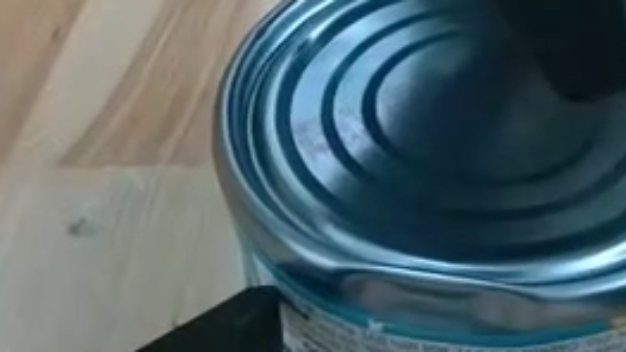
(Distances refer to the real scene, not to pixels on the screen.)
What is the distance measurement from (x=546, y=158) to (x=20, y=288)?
0.097 meters

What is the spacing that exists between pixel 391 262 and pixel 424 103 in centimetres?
2.9

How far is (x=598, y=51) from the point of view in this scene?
0.311 ft

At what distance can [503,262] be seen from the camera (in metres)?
0.093

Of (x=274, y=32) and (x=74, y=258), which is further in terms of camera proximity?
(x=74, y=258)

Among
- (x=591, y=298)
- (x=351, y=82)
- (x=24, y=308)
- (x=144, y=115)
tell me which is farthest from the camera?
(x=144, y=115)

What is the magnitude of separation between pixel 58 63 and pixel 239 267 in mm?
80

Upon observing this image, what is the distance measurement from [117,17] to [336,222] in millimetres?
124

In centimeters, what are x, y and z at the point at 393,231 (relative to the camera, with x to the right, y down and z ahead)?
(1.1, 0.7, 9.8)

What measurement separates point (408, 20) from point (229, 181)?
4.1 centimetres

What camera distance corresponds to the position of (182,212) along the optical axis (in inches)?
6.10

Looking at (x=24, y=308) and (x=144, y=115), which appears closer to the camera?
(x=24, y=308)

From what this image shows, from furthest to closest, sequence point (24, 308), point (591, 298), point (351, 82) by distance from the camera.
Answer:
point (24, 308) → point (351, 82) → point (591, 298)

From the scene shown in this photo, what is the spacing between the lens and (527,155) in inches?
4.08

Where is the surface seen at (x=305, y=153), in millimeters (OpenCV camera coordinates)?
(0, -3, 109)

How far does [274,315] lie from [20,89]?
109 mm

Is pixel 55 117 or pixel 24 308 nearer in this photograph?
pixel 24 308

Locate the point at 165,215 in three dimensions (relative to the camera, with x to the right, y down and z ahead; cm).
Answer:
(-2.7, 0.8, 15.5)

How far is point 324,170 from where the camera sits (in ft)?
0.351

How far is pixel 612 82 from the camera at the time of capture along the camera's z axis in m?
0.096

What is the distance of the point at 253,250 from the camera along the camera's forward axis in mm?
109

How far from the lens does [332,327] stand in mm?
104

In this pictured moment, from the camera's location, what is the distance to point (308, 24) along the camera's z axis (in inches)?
5.04
